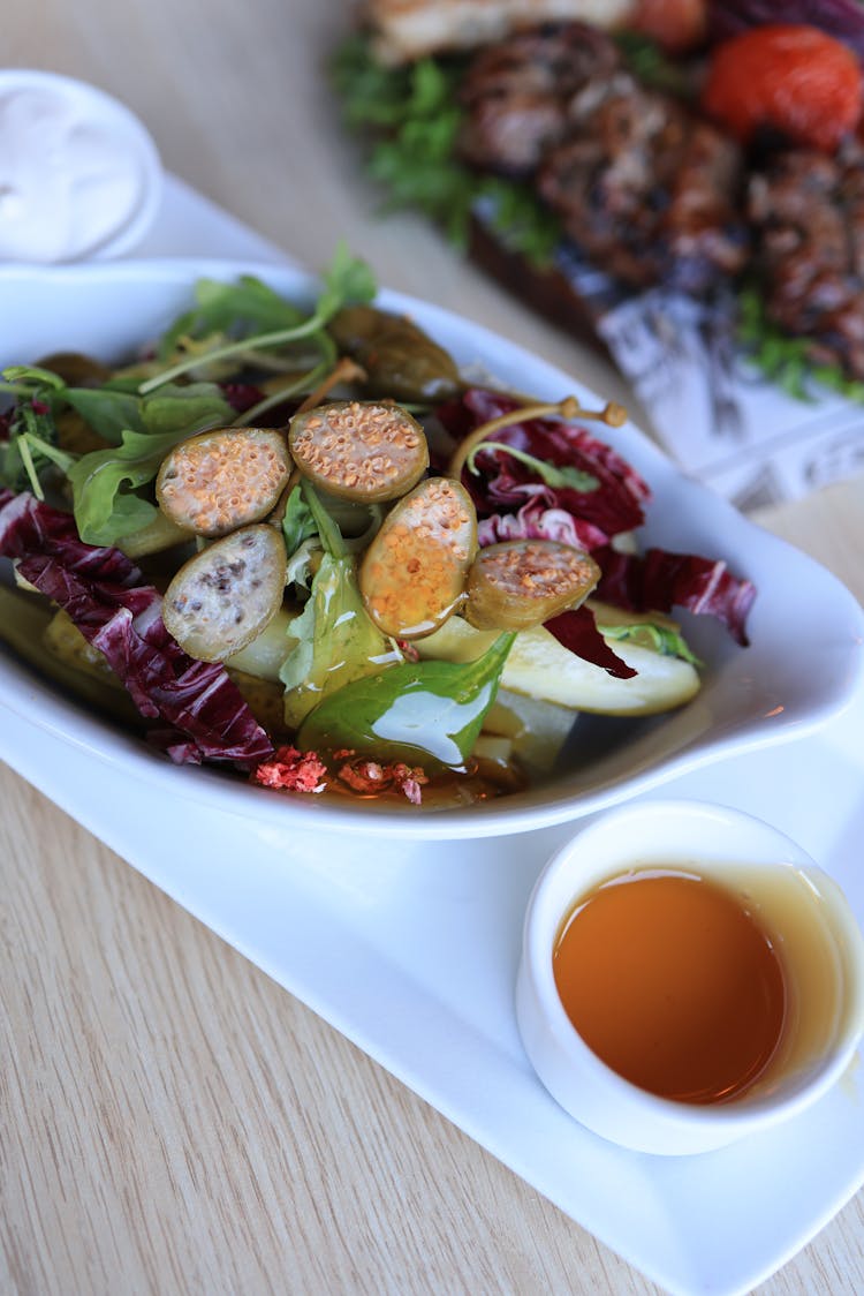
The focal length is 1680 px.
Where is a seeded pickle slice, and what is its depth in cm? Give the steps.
Location: (419, 560)
Opposite edges: (391, 634), (451, 480)
Apparent size = √((451 − 391)² + (634 − 480)²) = 165 px
Physical size ≈ 3.4 cm
Distance from the camera = focal length × physical size / apparent size = 1680 × 3.4 / 165 = 34.6 cm
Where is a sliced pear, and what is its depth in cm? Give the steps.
Location: (571, 670)
Opposite edges: (416, 641), (694, 693)
Apparent size = √((694 − 416)² + (693 − 641)²) = 283 px
Physical size ≈ 6.1 cm
Distance from the camera = focal length × physical size / apparent size = 1680 × 6.1 / 283 = 36.2 cm
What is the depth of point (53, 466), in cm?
38.4
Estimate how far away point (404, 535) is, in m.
0.345
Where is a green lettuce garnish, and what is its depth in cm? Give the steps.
Location: (331, 626)
Opposite edges: (294, 728), (315, 491)
Apparent size = √((315 − 294)² + (728 − 491)²) = 238 px
Physical size ≈ 4.9 cm
Distance from the camera = focal length × physical size / apparent size = 1680 × 4.9 / 238 = 34.6 cm
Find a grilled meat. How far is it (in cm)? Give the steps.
Location: (609, 156)
Opposite edges: (482, 52), (741, 264)
Apparent size = √((741 − 482)² + (264 − 52)²) = 335 px
Physical size ≈ 10.3 cm
Distance from the camera = focal length × physical size / apparent size = 1680 × 10.3 / 335 = 51.7 cm
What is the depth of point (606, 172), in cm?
51.0
